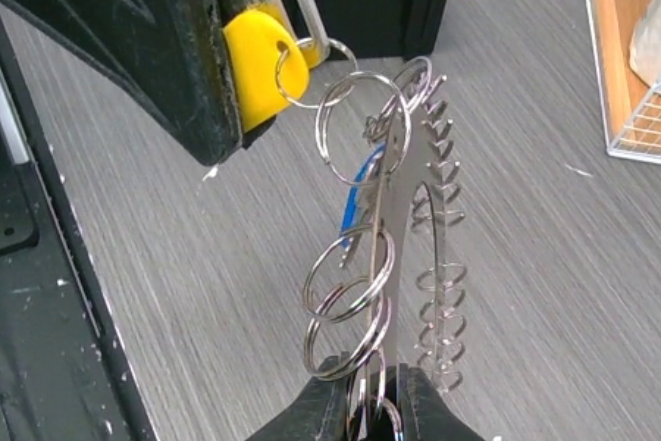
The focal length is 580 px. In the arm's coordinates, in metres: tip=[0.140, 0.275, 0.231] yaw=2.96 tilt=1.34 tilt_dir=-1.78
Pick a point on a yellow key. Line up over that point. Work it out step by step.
Yellow key: pixel (254, 36)
Spot straight below the gripper: (374, 377)
Error right in the image ≈ -0.033 m
Error up in the image ≈ 0.062 m
Image right, in the arm's axes = (cos(yaw), sin(yaw)) = (cos(2.96), sin(2.96)) = (-0.984, 0.181)
Image up, in the arm's axes = (-sin(yaw), cos(yaw)) = (-0.181, -0.984)
Move = error right × image right + error up × image up = -0.033 × (-0.984, 0.181) + 0.062 × (-0.181, -0.984) = (0.021, -0.067) m
Target = tip + move = (0.140, 0.275) + (0.021, -0.067) = (0.161, 0.208) m
Distance to move = √(0.021² + (-0.067)²) = 0.070 m
Lined up to begin with (within 0.02 m)? 0.070 ≥ 0.02, so no
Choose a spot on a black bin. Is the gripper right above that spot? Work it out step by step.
Black bin: pixel (381, 3)
Spot straight below the gripper: (374, 377)
Error right in the image ≈ 0.015 m
Error up in the image ≈ 0.357 m
Image right, in the arm's axes = (cos(yaw), sin(yaw)) = (cos(2.96), sin(2.96)) = (-0.984, 0.181)
Image up, in the arm's axes = (-sin(yaw), cos(yaw)) = (-0.181, -0.984)
Move = error right × image right + error up × image up = 0.015 × (-0.984, 0.181) + 0.357 × (-0.181, -0.984) = (-0.079, -0.349) m
Target = tip + move = (0.140, 0.275) + (-0.079, -0.349) = (0.061, -0.074) m
Distance to move = √((-0.079)² + (-0.349)²) = 0.358 m
Lined up (within 0.02 m)? 0.358 ≥ 0.02, so no
